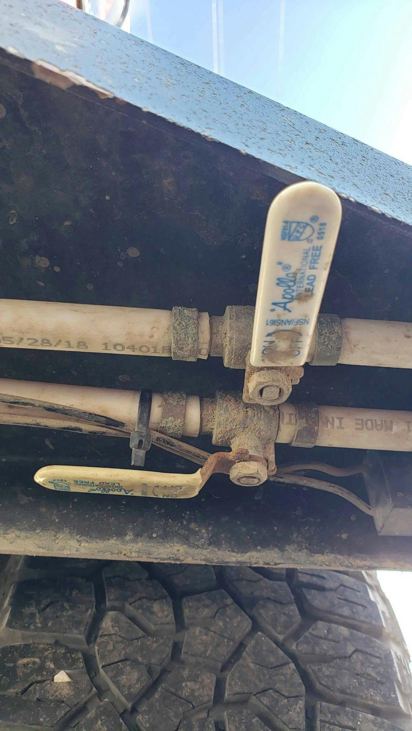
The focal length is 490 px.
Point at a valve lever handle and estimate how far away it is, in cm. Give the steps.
Pixel: (294, 272)
Edge pixels: (273, 365), (312, 182)
Span in the image = √((312 − 273)² + (365 − 182)²) = 187 px
Physical span ≈ 6.4 cm
Distance = focal length × physical span ÷ span in the image = 490 × 6.4 ÷ 187 = 16.8 cm
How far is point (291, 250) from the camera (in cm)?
16.1
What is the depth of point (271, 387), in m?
0.220
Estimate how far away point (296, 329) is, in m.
0.183
